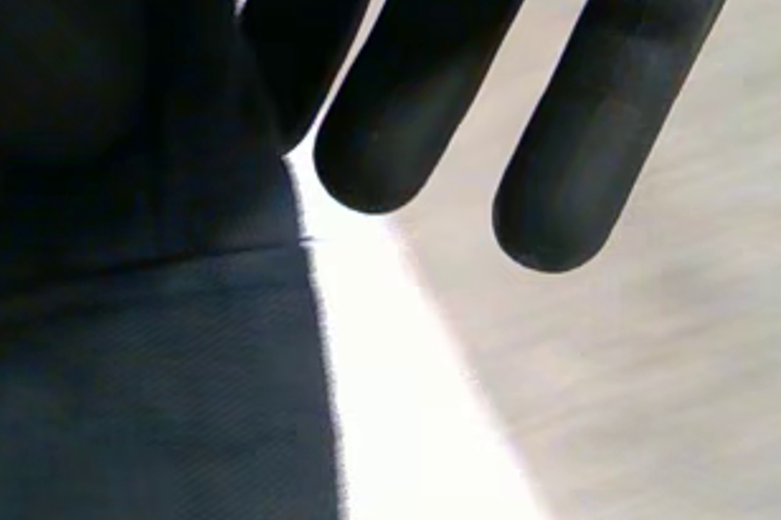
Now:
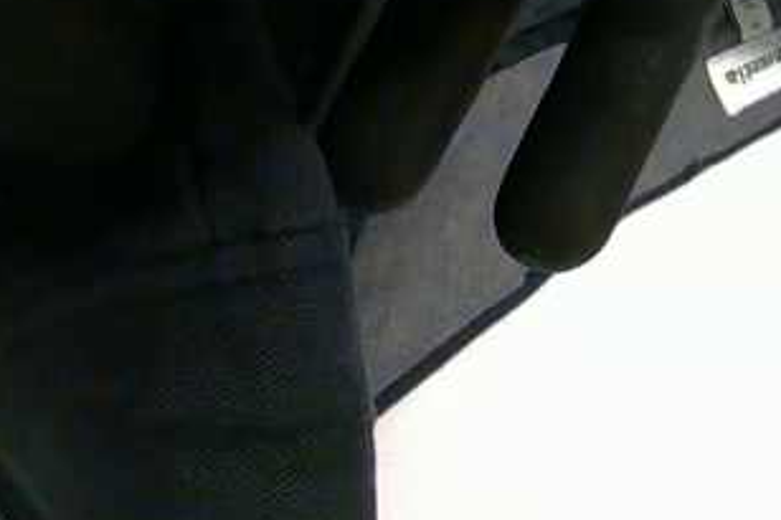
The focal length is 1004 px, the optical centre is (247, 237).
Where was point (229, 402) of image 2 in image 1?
moved
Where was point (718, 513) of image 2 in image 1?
out of view
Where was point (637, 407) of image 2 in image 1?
out of view
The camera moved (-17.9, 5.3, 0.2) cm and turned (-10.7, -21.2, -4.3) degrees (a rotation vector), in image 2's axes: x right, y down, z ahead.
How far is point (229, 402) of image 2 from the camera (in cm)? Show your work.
In image 1: it moved, so can't triangulate
Depth by eye ~ 10.8 cm
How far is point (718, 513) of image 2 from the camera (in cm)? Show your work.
In image 1: out of view, so can't triangulate
Depth by eye ~ 23.1 cm
